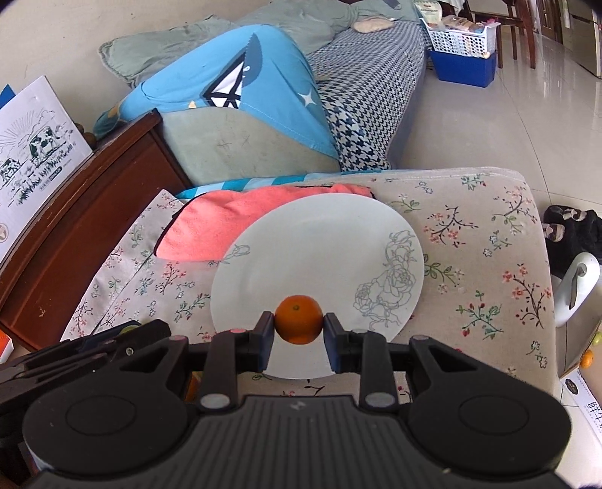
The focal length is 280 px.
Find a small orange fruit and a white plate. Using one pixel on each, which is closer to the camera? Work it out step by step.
Small orange fruit: at (297, 316), depth ≈ 13.4 cm
White plate: at (343, 250), depth ≈ 27.4 cm
Depths: 13.4 < 27.4
Closer: small orange fruit
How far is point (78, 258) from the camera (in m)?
0.358
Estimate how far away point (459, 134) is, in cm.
90.1
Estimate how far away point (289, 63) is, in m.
0.299
